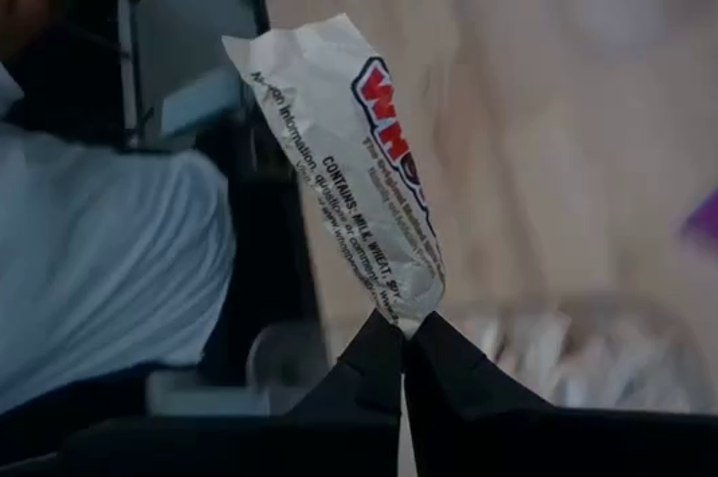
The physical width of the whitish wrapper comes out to 2.1 cm.
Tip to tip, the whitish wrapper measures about 6.2 cm.
